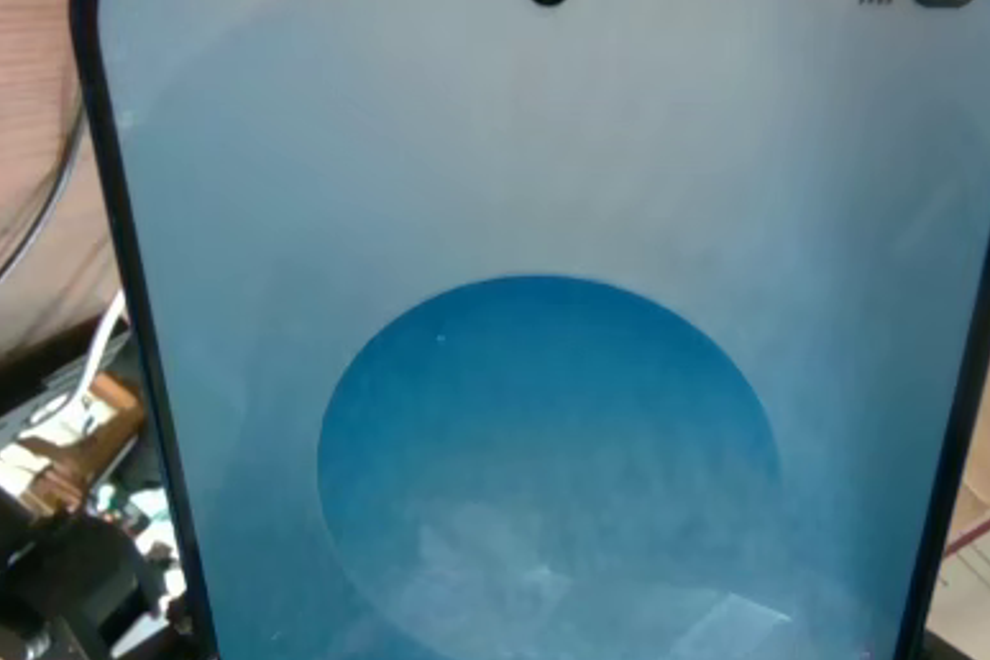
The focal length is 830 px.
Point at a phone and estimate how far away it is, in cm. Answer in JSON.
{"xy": [566, 180], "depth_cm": 6.9}
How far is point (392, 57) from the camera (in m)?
0.066
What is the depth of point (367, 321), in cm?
7.4
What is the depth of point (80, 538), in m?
0.493
